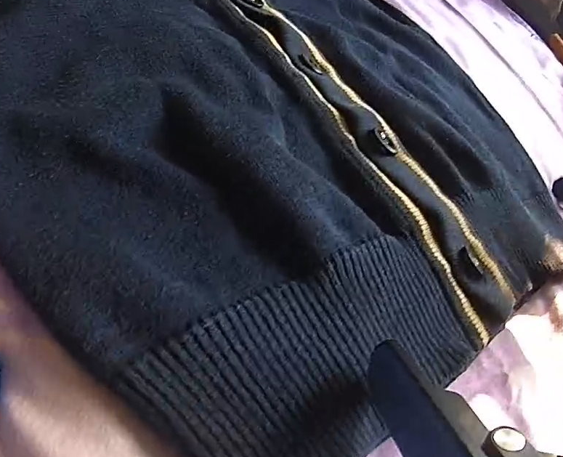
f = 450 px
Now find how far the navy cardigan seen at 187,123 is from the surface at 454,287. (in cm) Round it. My estimate is 12 centimetres.
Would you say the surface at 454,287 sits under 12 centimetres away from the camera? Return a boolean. false
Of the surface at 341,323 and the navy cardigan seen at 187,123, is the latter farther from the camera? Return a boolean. true
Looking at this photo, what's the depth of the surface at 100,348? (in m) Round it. Around 0.10 metres.
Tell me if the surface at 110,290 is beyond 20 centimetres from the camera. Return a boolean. false
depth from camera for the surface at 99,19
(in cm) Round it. 17 centimetres or so.
